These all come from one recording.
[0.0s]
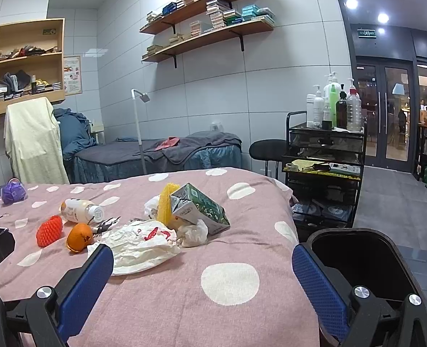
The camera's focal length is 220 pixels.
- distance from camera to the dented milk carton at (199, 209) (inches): 14.5
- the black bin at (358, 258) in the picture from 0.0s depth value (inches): 16.1
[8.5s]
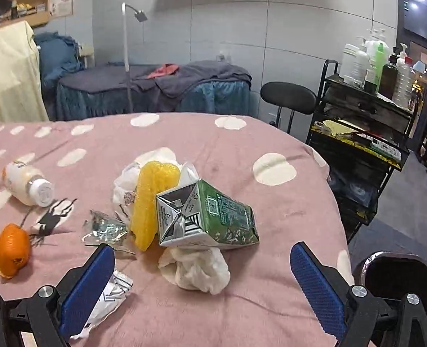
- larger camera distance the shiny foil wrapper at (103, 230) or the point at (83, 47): point at (83, 47)
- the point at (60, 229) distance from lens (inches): 8.6
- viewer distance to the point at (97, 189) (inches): 11.6
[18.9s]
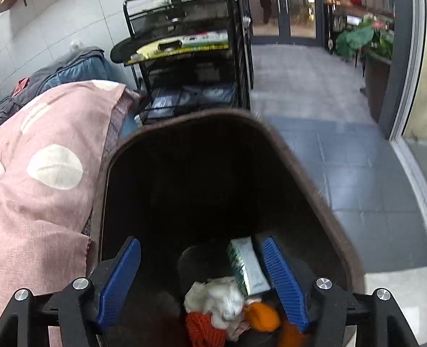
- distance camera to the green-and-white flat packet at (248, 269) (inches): 15.1
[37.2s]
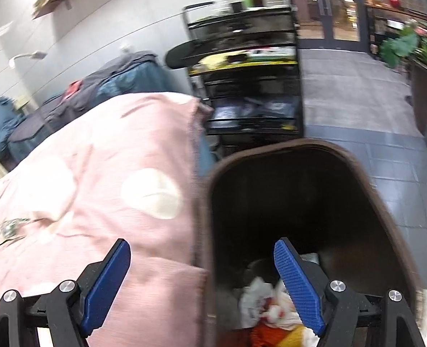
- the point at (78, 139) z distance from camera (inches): 15.3
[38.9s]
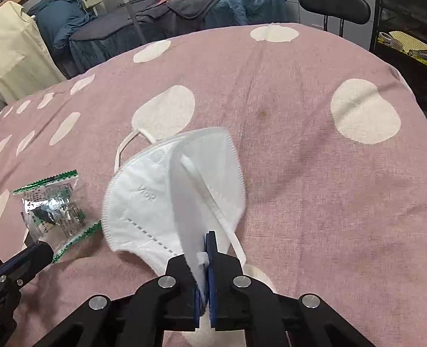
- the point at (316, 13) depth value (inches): 31.6
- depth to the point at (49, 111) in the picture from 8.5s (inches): 63.2
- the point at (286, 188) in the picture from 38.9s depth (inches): 6.4
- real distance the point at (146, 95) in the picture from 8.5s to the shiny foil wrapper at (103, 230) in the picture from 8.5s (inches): 28.7
